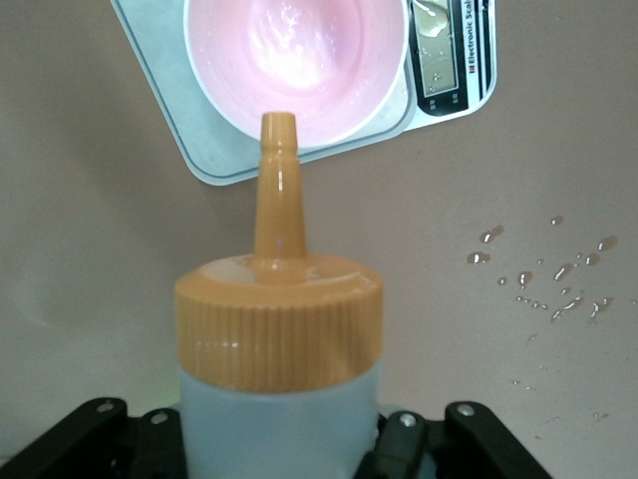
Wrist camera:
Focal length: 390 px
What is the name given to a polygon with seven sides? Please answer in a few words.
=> A heptagon
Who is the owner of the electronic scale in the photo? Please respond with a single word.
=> Unknown
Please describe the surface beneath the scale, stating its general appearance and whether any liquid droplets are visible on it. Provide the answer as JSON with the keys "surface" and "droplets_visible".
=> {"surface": "plain greyish-beige surface", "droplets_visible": true}
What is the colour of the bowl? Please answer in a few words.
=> Pale pink
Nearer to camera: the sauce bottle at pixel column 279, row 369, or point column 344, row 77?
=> The sauce bottle at pixel column 279, row 369
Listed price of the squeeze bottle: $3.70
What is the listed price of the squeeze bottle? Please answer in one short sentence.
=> The listed price of the squeeze bottle is $3.70.
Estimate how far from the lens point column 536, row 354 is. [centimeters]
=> 38.6 cm
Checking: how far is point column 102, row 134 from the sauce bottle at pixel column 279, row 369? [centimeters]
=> 25.6 cm
